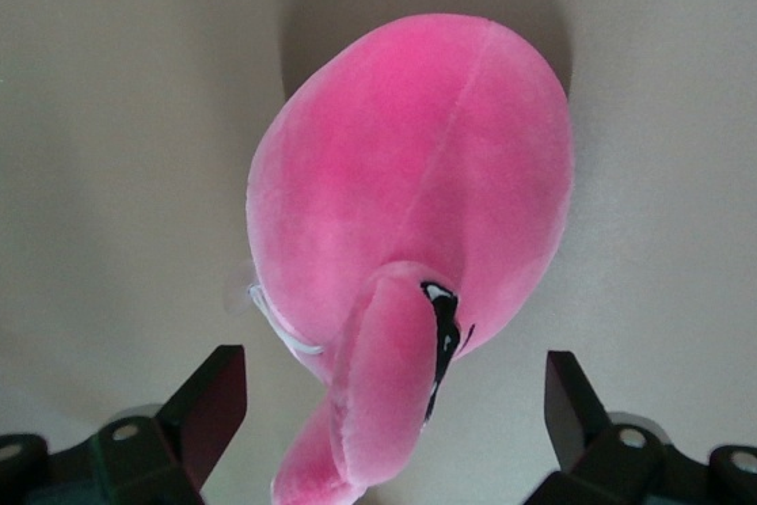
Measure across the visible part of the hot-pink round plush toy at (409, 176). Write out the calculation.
Real span ≈ 14.7 cm
Endpoints: (395, 21), (431, 412)
Span in pixels = sqrt((431 - 395)^2 + (412 - 21)^2) = 393 px
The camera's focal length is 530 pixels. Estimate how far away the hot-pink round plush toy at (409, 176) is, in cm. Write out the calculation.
Distance from the camera = focal length * real span / span in pixels = 530 * 14.7 / 393 = 19.8 cm
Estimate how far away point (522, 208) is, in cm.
19.8
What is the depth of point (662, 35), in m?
0.242
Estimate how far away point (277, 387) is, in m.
0.470
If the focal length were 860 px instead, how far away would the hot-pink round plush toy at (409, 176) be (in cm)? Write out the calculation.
Distance from the camera = focal length * real span / span in pixels = 860 * 14.7 / 393 = 32.2 cm
